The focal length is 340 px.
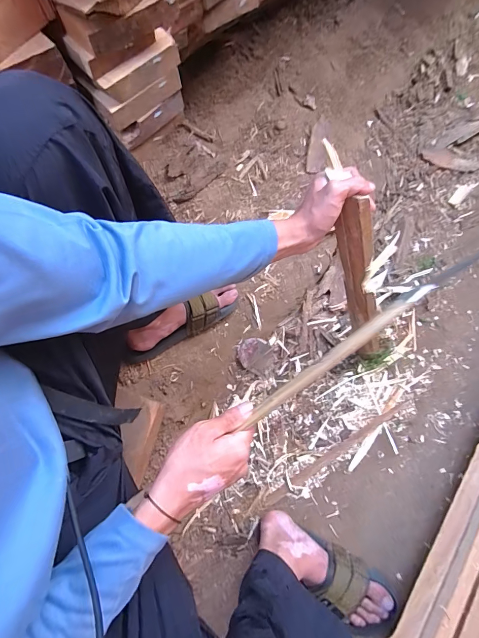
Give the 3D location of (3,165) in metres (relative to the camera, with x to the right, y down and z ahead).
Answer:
(-0.187, -0.122, 0.269)

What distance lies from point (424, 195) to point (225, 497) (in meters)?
0.909

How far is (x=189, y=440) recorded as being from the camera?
1.153 ft

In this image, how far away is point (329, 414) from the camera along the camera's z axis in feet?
2.512

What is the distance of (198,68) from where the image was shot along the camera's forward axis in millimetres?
846

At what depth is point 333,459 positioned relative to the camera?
0.720 meters

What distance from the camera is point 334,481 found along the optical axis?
705 mm

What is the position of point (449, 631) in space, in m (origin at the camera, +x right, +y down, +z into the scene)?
(0.289, 0.430, 0.466)

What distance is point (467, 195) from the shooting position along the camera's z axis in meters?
0.915

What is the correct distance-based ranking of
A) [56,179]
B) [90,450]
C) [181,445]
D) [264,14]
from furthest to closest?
[264,14]
[90,450]
[181,445]
[56,179]

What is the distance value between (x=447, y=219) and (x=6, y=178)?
98.5 cm

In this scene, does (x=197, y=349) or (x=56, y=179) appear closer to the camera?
(x=56, y=179)

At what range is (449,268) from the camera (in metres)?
0.849

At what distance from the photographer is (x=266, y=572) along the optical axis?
517mm

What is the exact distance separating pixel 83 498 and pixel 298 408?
483 millimetres

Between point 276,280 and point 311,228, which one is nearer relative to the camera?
point 311,228

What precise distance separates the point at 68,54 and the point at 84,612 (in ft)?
2.053

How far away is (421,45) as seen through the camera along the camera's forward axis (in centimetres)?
98.6

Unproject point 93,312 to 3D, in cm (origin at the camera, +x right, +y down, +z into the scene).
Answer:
(-13.1, -0.6, 30.4)

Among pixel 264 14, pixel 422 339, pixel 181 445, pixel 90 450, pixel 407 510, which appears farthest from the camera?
pixel 264 14

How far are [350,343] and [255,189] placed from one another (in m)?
0.568

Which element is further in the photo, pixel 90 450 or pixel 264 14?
pixel 264 14

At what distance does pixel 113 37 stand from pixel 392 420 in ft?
2.622
